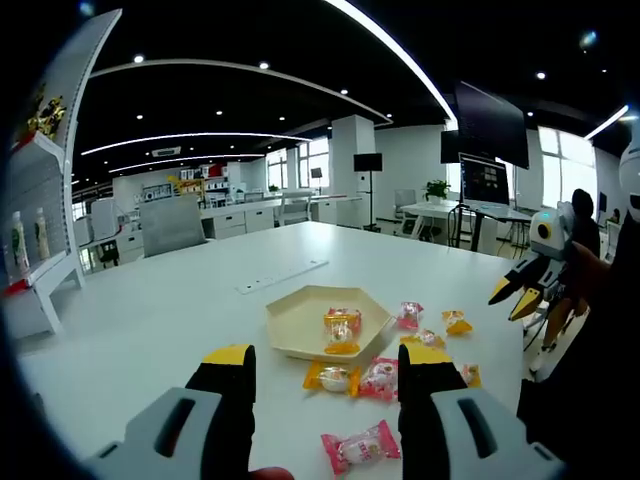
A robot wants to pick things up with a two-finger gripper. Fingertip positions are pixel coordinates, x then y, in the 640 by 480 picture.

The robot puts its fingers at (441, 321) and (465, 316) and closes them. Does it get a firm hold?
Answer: Yes

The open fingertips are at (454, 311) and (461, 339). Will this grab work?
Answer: Yes

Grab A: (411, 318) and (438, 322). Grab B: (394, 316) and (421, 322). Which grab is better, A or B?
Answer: B

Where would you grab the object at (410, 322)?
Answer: [[394, 314], [423, 320]]

